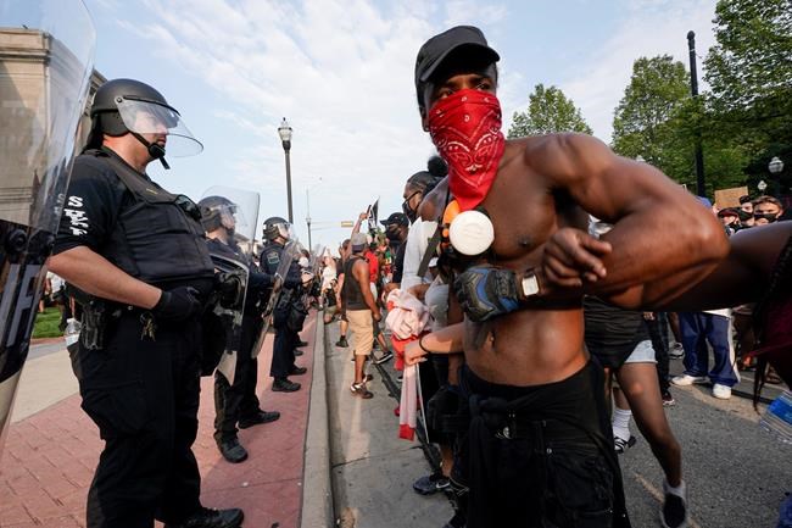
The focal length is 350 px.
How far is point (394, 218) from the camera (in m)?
2.935
